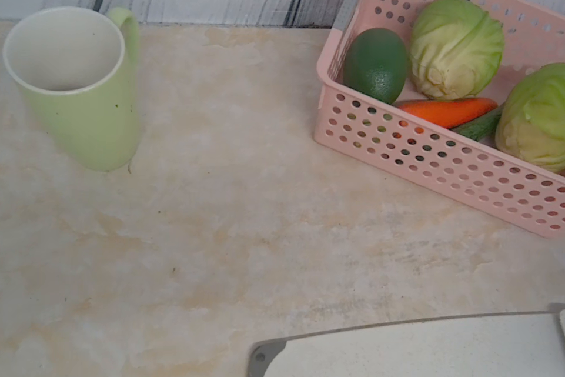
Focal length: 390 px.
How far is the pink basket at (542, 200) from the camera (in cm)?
38.4
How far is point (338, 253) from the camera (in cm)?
35.6
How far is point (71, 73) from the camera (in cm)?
32.2
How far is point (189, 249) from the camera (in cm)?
33.8
